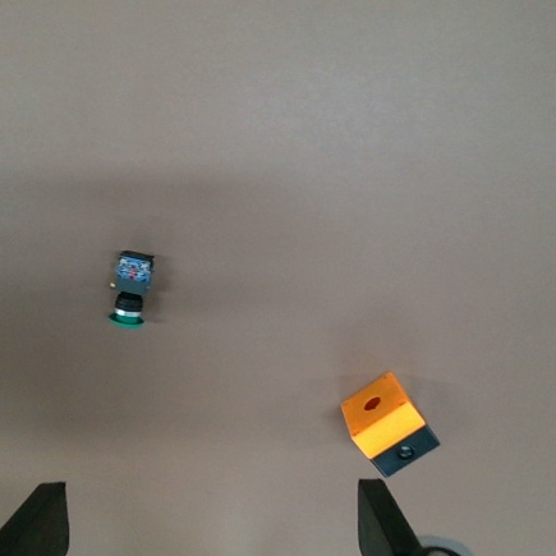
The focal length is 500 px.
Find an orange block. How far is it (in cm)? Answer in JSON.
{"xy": [380, 414], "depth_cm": 52.3}
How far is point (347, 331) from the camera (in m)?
0.563
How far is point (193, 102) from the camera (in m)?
0.490
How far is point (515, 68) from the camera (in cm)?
47.4
